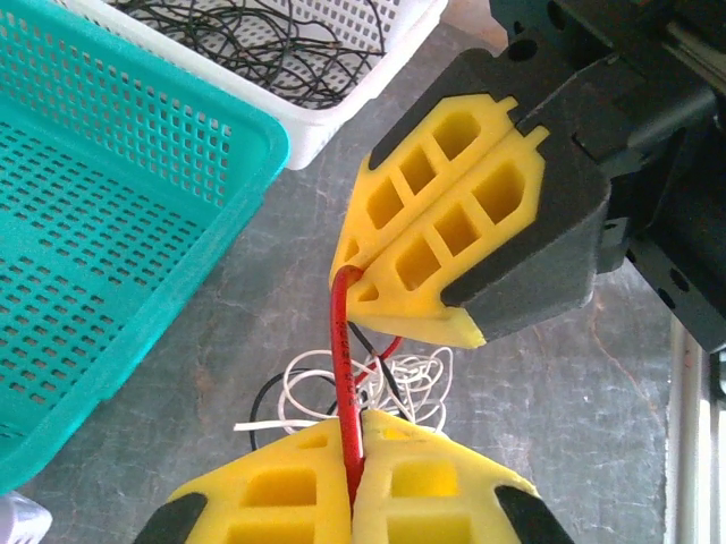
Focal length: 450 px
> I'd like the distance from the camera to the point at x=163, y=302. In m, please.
0.225m
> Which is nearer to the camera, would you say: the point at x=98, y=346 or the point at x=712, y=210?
the point at x=712, y=210
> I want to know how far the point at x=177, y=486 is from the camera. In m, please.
0.278m
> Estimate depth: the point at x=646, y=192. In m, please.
0.103m
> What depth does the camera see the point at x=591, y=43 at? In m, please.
0.091m
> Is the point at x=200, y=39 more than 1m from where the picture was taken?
no
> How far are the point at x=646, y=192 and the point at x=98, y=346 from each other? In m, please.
0.325m
